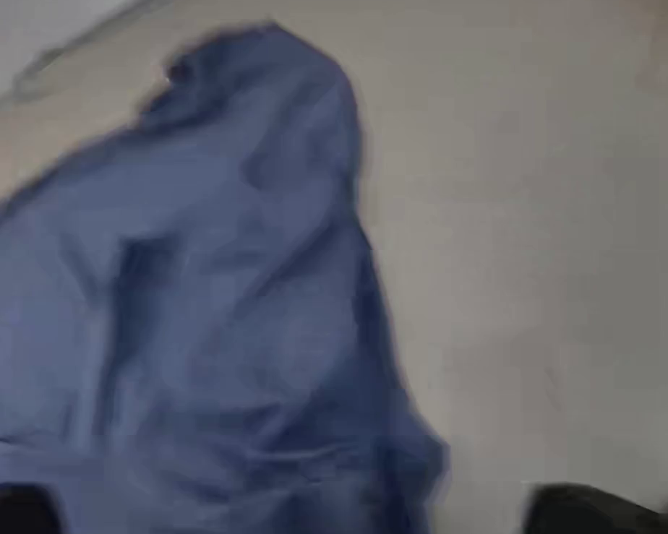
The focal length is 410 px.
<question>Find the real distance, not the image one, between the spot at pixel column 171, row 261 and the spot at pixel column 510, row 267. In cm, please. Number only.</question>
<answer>21.3</answer>
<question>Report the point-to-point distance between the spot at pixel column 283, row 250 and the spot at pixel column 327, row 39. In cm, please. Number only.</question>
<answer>26.4</answer>
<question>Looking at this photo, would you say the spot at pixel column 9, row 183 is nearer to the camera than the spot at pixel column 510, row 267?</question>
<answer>no</answer>
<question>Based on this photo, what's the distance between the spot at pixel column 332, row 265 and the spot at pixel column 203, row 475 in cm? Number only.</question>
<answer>13.4</answer>
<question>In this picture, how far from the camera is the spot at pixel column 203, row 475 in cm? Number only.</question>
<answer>18.6</answer>
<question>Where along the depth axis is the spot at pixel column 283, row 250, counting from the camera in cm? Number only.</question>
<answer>24.0</answer>
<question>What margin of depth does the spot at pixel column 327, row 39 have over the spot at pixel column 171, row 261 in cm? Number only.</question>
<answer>11.3</answer>
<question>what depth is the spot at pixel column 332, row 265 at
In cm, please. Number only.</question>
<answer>23.1</answer>
